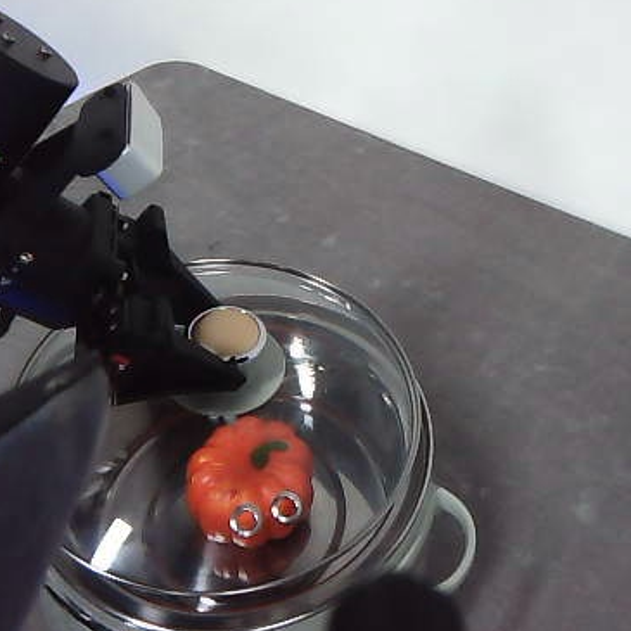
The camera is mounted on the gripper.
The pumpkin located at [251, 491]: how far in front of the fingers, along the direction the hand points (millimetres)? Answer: 277
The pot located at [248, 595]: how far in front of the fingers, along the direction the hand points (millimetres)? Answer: 189
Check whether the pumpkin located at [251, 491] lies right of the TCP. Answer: Nope
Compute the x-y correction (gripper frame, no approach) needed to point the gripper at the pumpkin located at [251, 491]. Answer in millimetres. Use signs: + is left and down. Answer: (80, 259)
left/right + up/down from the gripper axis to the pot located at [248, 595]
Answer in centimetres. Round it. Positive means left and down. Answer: (7, 25)
